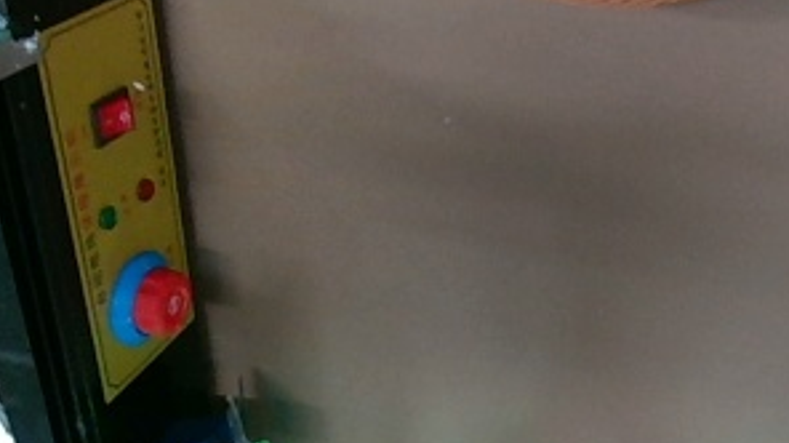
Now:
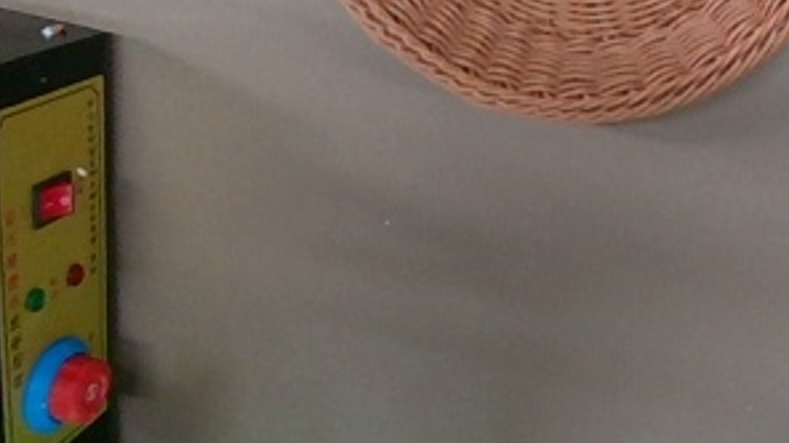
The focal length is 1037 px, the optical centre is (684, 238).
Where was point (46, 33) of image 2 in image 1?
out of view
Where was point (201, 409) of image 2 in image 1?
[284, 314]
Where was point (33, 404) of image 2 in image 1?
[119, 319]
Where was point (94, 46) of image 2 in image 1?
out of view
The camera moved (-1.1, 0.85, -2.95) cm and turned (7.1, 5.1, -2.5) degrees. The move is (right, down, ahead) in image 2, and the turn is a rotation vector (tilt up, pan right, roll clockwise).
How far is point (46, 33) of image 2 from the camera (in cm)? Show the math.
Match in image 1: out of view, so can't triangulate
Estimated depth ~ 56.6 cm
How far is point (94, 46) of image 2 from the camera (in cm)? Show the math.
Match in image 1: out of view, so can't triangulate
Estimated depth ~ 58.4 cm
